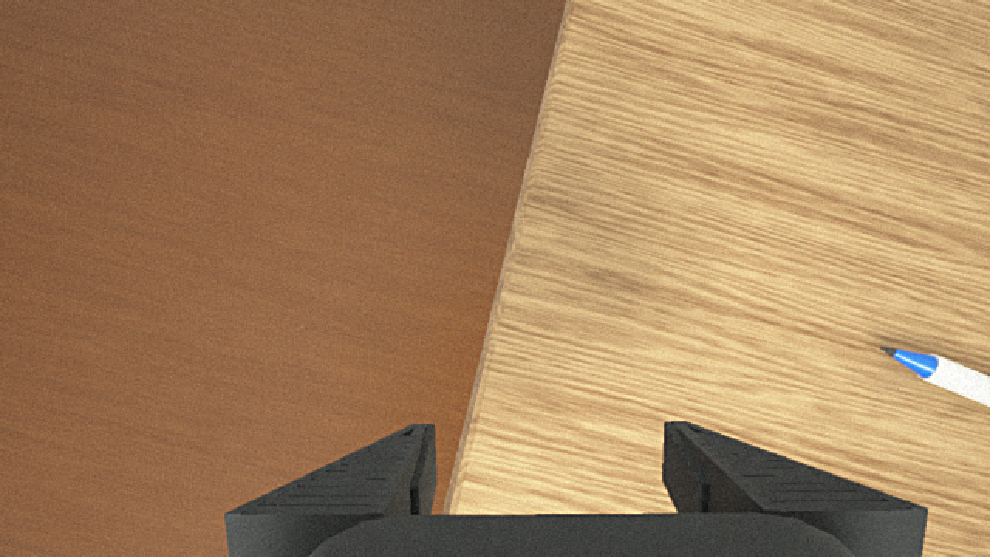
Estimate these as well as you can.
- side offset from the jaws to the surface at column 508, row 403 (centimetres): 1.0 left
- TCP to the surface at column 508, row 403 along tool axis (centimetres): 3.8
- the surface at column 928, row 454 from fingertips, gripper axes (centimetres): 13.5 right, 2.7 down and 5.3 forward
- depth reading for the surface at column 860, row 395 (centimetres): 21.7
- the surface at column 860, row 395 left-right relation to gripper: right
